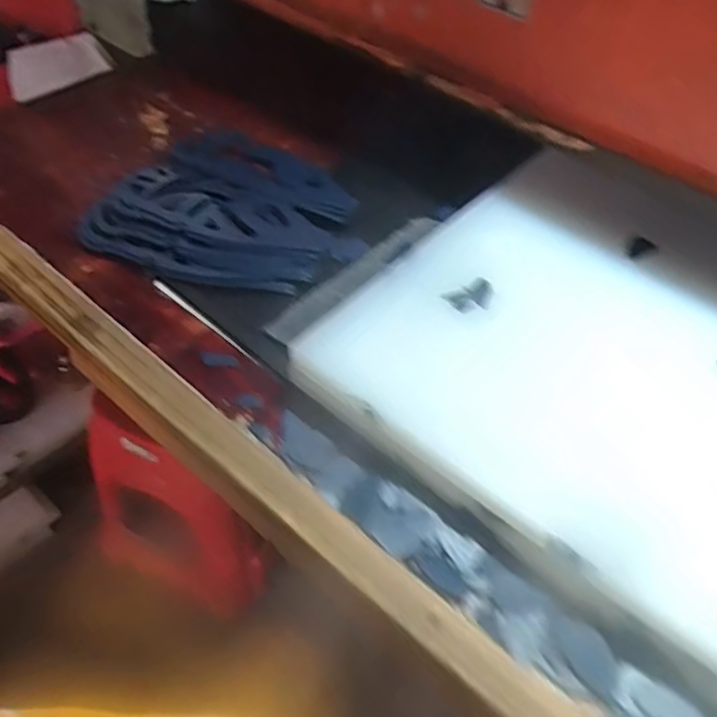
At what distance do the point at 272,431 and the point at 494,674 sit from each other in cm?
25.0

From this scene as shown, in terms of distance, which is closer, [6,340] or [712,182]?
[712,182]

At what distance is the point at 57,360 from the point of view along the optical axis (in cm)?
124.3

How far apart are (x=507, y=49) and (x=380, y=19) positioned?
0.17 meters

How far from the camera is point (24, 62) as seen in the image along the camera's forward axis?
980 mm

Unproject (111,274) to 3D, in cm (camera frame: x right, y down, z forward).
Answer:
(-24.3, -8.2, 64.0)

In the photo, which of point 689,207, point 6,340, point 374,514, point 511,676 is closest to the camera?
point 511,676

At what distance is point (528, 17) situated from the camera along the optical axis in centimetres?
62.8

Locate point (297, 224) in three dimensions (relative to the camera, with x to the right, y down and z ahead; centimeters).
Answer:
(-6.1, -13.5, 65.2)

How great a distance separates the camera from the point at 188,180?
0.71 meters

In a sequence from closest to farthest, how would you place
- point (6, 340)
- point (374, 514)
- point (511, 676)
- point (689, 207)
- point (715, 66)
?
point (511, 676), point (374, 514), point (715, 66), point (689, 207), point (6, 340)

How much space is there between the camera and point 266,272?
2.062 ft

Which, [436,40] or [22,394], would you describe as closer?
[436,40]

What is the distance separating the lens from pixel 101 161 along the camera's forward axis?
75.0 cm

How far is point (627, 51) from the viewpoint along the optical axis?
591mm

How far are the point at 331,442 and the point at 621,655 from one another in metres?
0.26

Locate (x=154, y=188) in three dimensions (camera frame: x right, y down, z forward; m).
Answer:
(-0.214, -0.179, 0.683)

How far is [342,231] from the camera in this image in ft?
2.29

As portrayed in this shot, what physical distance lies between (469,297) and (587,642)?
290mm

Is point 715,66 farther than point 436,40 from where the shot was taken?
No

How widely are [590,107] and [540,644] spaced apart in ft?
1.60

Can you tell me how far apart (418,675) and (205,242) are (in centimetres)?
94.1

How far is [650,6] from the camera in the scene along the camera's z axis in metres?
0.56
